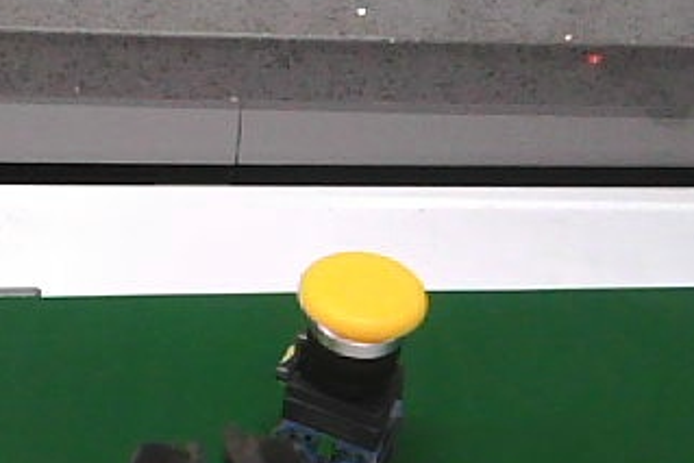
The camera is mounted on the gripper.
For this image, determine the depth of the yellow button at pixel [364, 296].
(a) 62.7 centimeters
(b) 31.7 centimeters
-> b
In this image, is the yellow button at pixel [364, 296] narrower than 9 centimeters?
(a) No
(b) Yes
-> b
